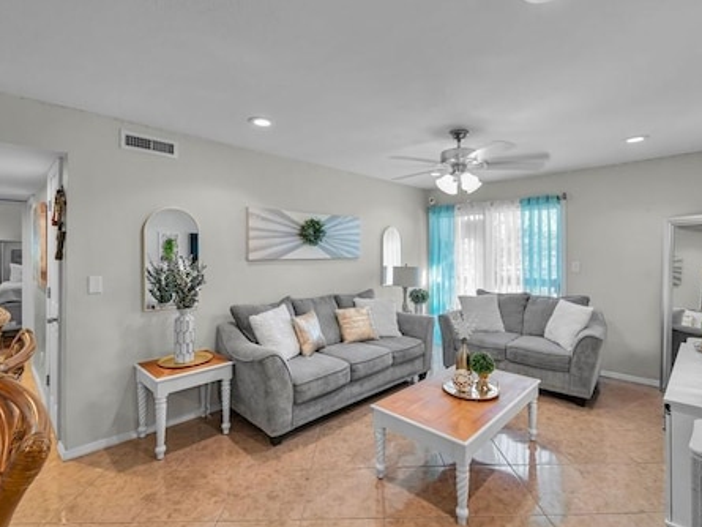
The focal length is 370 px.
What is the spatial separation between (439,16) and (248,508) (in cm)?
270

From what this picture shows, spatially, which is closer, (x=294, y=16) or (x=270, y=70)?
(x=294, y=16)

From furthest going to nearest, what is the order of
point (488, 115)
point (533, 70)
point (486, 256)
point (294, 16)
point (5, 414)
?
point (486, 256)
point (488, 115)
point (533, 70)
point (294, 16)
point (5, 414)

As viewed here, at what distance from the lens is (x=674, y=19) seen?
1.51m

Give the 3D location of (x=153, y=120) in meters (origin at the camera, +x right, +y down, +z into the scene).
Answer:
(-1.50, -1.10, 2.87)

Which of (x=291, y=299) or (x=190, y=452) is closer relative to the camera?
(x=190, y=452)

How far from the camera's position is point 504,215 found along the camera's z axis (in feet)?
16.2

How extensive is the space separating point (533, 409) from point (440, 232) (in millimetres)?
3258

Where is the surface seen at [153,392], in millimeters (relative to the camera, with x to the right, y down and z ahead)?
(-1381, 896, 2743)

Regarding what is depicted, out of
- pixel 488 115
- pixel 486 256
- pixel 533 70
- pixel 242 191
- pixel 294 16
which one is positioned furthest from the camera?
pixel 486 256

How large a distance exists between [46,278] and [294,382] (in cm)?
253

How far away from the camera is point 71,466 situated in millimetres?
2682

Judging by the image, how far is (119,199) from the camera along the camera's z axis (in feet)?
9.48

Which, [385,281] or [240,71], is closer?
[240,71]

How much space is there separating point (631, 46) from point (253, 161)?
304cm

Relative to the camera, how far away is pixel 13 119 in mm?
2450

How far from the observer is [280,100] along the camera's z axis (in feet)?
8.03

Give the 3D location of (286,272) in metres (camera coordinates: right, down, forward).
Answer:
(-0.67, 0.08, 4.00)

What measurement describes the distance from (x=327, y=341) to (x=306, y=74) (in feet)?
8.27

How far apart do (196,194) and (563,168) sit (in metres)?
4.00

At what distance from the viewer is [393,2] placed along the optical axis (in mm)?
1452

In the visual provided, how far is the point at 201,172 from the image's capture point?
10.9 ft

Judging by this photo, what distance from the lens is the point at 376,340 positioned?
12.9 ft
